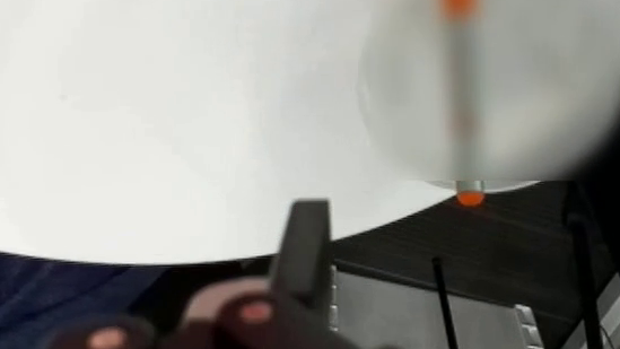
Query: Is the surface at (x=207, y=169) nearer to the camera than the surface at (x=304, y=212), or the other way round?
Result: surface at (x=304, y=212)
Query: Looking at this photo, what's the depth of the surface at (x=335, y=107) in inches? Number only.
Result: 16.2
Query: the depth at the surface at (x=567, y=282) in inches? Number only.
Result: 60.1
Query: What is the distance between the camera and the surface at (x=36, y=303) in inches? Number only.
Result: 26.2
